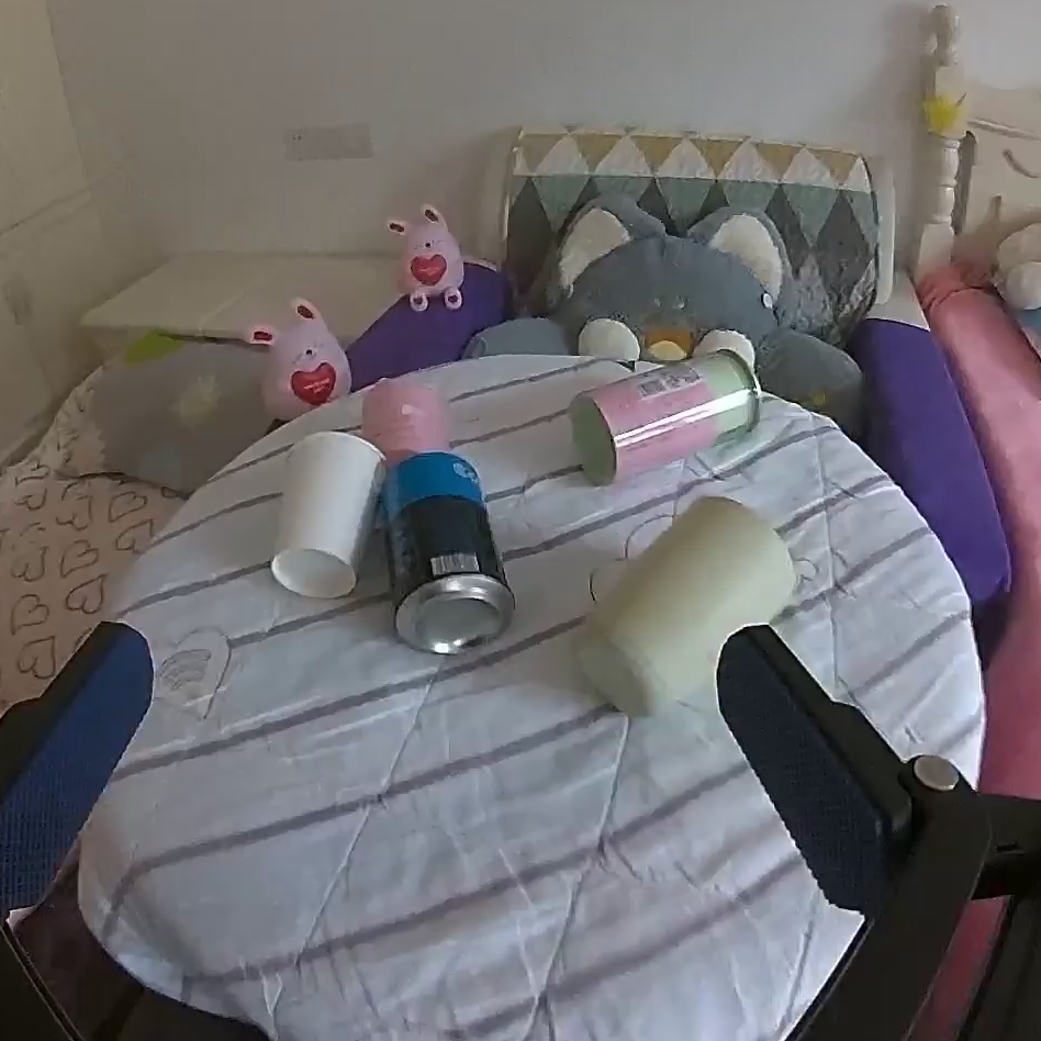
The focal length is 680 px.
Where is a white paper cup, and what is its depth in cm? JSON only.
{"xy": [331, 472], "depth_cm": 41.5}
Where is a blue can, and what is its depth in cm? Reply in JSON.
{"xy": [452, 596], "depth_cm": 33.8}
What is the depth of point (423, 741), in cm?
32.0
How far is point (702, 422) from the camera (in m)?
0.442
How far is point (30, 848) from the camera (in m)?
0.065
